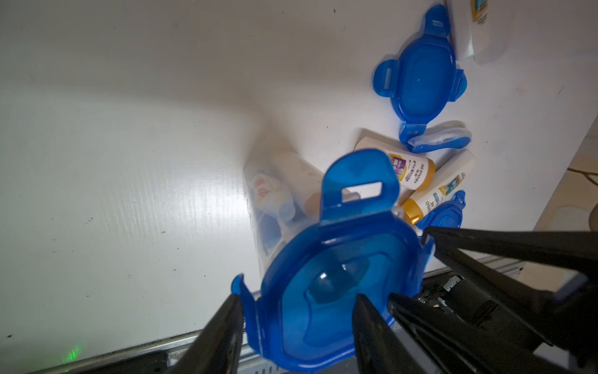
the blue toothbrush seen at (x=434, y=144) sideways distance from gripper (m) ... right by 0.171
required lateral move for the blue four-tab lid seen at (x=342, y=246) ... right
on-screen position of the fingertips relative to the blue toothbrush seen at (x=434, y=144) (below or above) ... below
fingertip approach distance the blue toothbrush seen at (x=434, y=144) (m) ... 0.191
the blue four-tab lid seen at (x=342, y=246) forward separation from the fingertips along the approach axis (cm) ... 0.9
